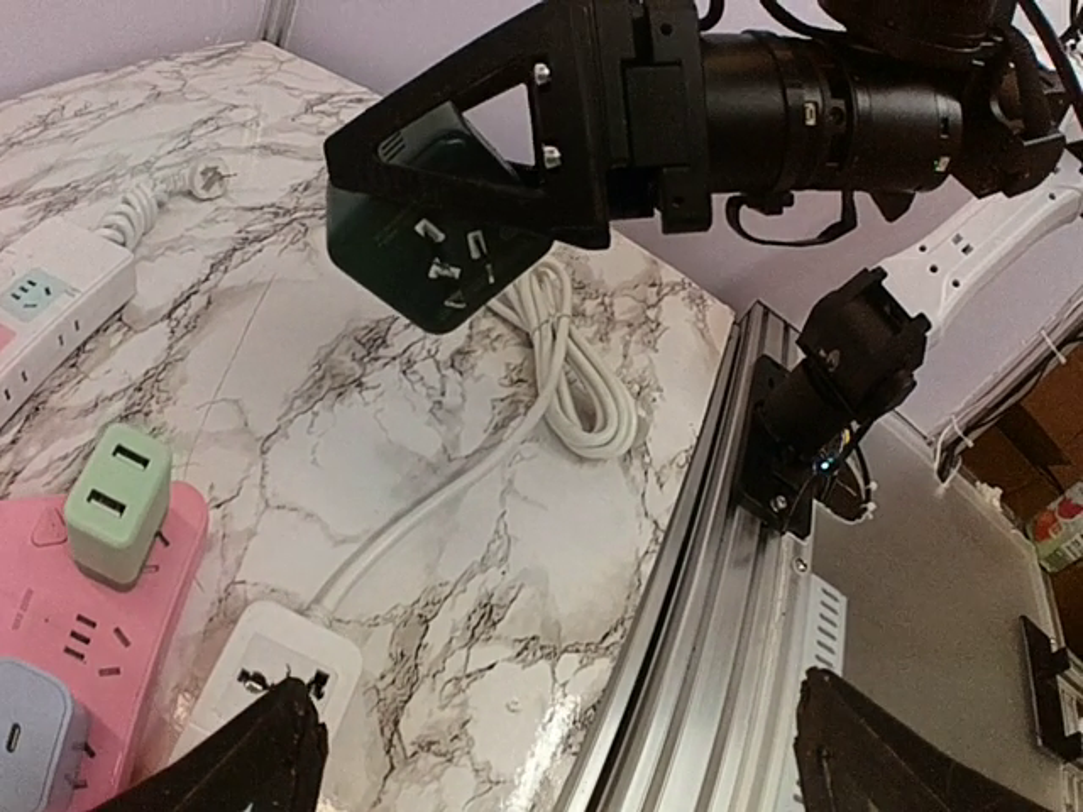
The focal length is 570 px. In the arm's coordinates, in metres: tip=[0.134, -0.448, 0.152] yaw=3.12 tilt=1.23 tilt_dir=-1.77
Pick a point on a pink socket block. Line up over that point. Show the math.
Pink socket block: at (98, 638)
Spot straight below the gripper: (403, 783)
Offset right in the image ~ -0.120 m
Offset up in the image ~ 0.018 m
Image right, in the arm's axes = (cos(yaw), sin(yaw)) = (cos(3.12), sin(3.12)) = (-1.000, 0.022)
Image up, in the arm's axes = (-sin(yaw), cos(yaw)) = (-0.022, -1.000)
Move = offset right * image right + offset up * image up = -0.120 * (-1.000, 0.022) + 0.018 * (-0.022, -1.000) = (0.120, -0.021) m
New position = tip + move = (0.134, -0.448) + (0.120, -0.021) = (0.254, -0.469) m
Length of the move = sqrt(0.120**2 + (-0.021)**2) = 0.122 m
Lined up to begin with (within 0.02 m)? 0.122 >= 0.02, so no
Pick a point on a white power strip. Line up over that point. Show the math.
White power strip: at (65, 278)
Spot straight below the gripper: (403, 783)
Offset right in the image ~ -0.232 m
Offset up in the image ~ 0.181 m
Image right, in the arm's axes = (cos(yaw), sin(yaw)) = (cos(3.12), sin(3.12)) = (-1.000, 0.022)
Image up, in the arm's axes = (-sin(yaw), cos(yaw)) = (-0.022, -1.000)
Move = offset right * image right + offset up * image up = -0.232 * (-1.000, 0.022) + 0.181 * (-0.022, -1.000) = (0.228, -0.186) m
New position = tip + move = (0.134, -0.448) + (0.228, -0.186) = (0.362, -0.634) m
Length of the move = sqrt(0.228**2 + (-0.186)**2) = 0.294 m
Lined up to begin with (within 0.02 m)? 0.294 >= 0.02, so no
